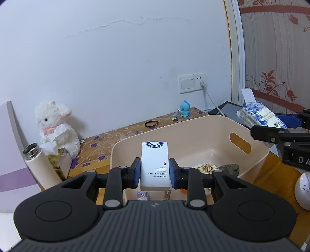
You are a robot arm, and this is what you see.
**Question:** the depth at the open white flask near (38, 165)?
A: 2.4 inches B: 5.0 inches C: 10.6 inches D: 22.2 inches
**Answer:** C

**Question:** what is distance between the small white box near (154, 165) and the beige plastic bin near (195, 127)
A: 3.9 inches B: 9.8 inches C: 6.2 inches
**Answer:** B

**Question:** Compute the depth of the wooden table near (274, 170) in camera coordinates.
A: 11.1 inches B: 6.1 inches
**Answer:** A

